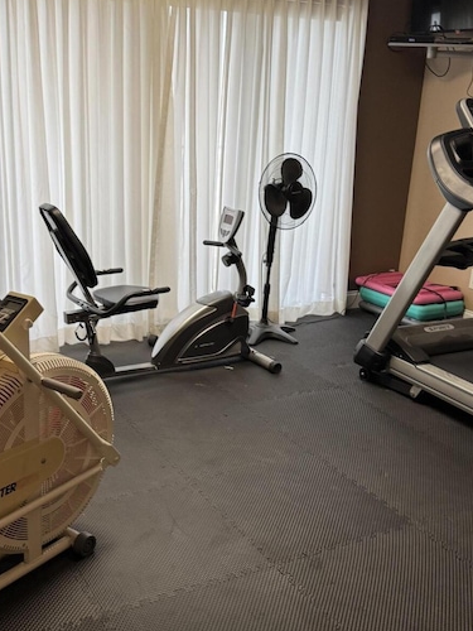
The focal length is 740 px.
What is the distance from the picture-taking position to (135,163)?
428 cm

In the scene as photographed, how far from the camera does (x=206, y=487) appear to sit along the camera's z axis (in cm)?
295

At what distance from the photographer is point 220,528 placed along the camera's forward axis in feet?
8.80

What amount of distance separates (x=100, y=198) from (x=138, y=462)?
5.75 ft

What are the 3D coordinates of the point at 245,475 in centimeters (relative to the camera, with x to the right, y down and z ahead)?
(4, 67, 307)

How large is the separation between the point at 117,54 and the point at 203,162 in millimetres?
800

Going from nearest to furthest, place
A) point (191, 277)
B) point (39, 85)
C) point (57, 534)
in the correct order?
1. point (57, 534)
2. point (39, 85)
3. point (191, 277)

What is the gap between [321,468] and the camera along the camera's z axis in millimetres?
3157

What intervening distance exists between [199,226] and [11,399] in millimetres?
2641

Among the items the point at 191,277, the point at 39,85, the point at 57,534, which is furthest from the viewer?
the point at 191,277

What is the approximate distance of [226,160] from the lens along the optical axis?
4.59 metres

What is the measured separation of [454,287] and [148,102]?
2482mm

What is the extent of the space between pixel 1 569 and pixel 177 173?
271cm

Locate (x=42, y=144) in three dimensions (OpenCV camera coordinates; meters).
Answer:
(-1.05, -0.93, 3.97)

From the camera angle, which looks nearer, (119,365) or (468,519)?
(468,519)

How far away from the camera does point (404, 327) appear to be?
13.8 feet

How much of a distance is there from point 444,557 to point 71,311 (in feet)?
8.33

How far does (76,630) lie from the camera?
2.13m

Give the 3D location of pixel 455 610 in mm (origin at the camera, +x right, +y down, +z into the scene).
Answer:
(690, 929, 2323)

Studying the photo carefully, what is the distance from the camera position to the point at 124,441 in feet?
10.9

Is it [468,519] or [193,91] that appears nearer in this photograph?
[468,519]

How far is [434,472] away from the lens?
3189 mm

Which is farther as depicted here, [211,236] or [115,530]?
[211,236]
